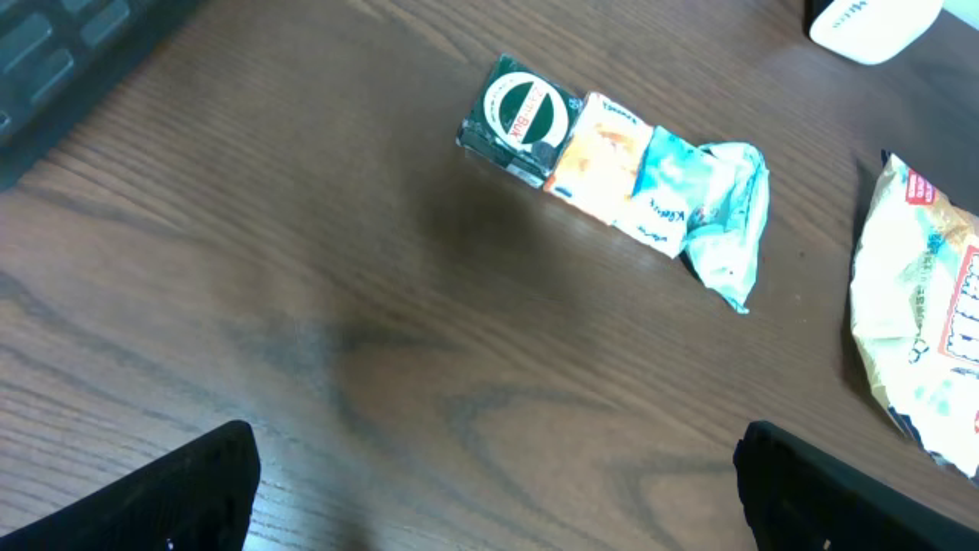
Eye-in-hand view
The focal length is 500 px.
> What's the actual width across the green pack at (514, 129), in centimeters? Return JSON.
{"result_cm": 6.0}
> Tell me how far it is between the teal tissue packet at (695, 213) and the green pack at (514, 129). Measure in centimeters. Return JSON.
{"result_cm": 12.9}
